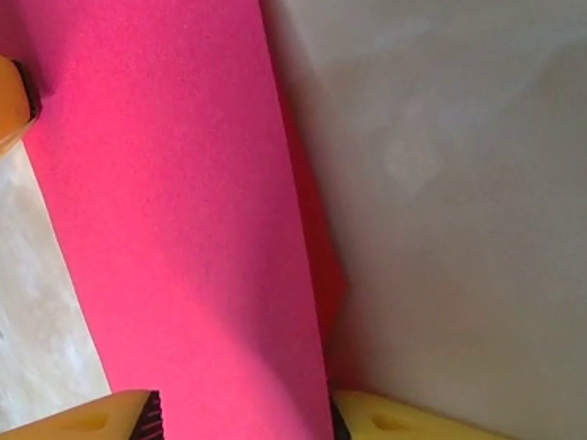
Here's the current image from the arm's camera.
### Looking at this photo, would you say the spot at (x=449, y=387) is nearer to the camera than the spot at (x=131, y=146)?
(a) Yes
(b) No
a

### Give me the range from the camera to the spot at (x=394, y=300).
(a) 8.2 cm
(b) 14.1 cm
a

### What's the spatial distance between the spot at (x=394, y=300) and the spot at (x=449, y=387)?
1.3 cm

### distance camera the spot at (x=139, y=282)
(a) 6.4 cm
(b) 12.8 cm
b

